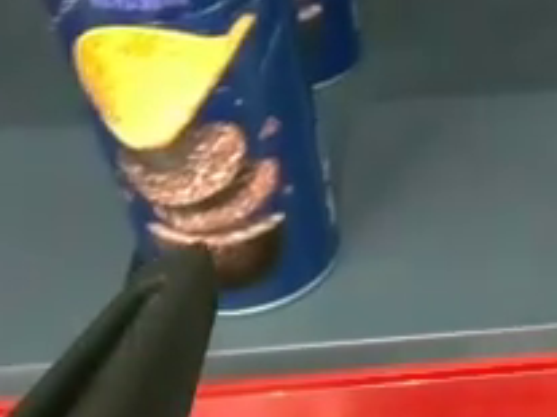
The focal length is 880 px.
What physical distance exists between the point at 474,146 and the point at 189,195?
0.430ft

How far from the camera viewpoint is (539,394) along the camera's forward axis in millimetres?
261

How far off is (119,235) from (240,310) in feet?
0.212

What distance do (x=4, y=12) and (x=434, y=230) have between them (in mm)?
264

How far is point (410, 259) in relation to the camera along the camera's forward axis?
30.1cm

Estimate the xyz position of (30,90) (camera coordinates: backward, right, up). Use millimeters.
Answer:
(-417, -100, 48)

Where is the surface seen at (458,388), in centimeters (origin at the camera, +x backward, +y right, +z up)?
(-26.3, 5.4, -5.5)

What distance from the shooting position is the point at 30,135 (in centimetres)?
39.1

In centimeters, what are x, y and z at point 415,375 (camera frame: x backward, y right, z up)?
(-26.5, 4.1, -5.0)

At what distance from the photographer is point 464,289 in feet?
0.933

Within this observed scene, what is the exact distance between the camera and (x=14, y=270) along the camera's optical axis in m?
0.330

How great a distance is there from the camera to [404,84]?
1.275ft

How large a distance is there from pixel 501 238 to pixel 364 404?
0.079m

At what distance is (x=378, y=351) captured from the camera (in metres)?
0.273

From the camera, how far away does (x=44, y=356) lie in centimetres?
29.7

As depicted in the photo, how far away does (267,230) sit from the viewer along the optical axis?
275 mm
